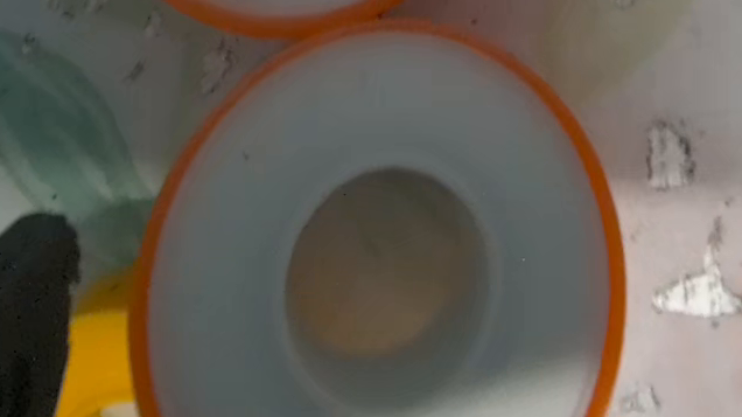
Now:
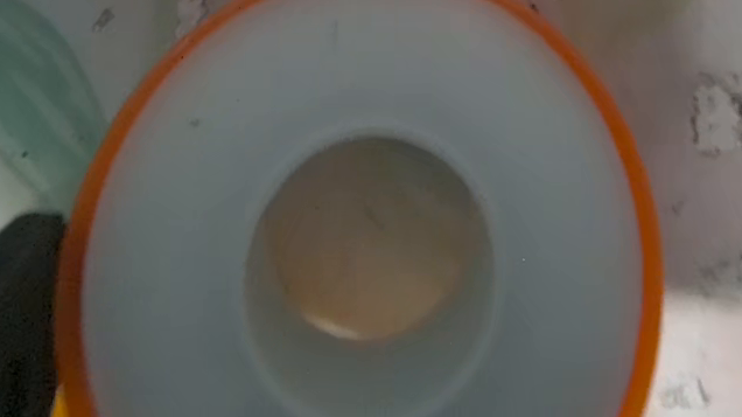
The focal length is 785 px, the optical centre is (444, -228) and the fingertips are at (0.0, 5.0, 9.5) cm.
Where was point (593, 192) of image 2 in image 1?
[572, 219]
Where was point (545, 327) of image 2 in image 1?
[527, 339]
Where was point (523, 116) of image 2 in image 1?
[521, 149]
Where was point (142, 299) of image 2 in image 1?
[197, 310]
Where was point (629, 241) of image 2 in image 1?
[600, 262]
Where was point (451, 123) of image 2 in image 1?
[458, 159]
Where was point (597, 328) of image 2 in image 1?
[571, 340]
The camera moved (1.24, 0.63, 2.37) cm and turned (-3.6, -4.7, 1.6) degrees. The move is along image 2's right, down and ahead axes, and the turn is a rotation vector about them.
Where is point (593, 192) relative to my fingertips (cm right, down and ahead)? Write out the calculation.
In image 1: (572, 219)
Lens distortion: small
Corrected for the turn = (572, 219) rotated by (3.6, 4.7, -1.6) degrees = (645, 158)
Disparity in x = 645 − 593 = 52 px
Pixels from centre = 645 − 444 = 201 px
Depth = (focal length × move right − pixels from centre × move ahead) ÷ disparity = (785 × 1.24 − 201 × 2.37) ÷ 52 = (973.4 − 476.37) ÷ 52 = 497.03 ÷ 52 = 9.6 cm
Right of the camera ≈ 1.8 cm
Down from the camera ≈ 4.8 cm
Offset = (right, down, depth) − fingertips = (1.8, 4.8, 9.6) − (0.0, 5.0, 9.5) = (1.8, -0.2, 0.1) cm
Would closing now pinch that exact spot? yes
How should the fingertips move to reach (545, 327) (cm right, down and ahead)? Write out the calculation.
In image 1: (527, 339)
Lens distortion: small, but non-square pixels can throw off triangulation
Estimated depth ≈ 8.7 cm
Right of the camera ≈ 1.1 cm
Down from the camera ≈ 5.7 cm
Offset = (right, down, depth) − fingertips = (1.1, 5.7, 8.7) − (0.0, 5.0, 9.5) = (1.1, 0.7, -0.8) cm
Would closing now pinch that exact spot? yes
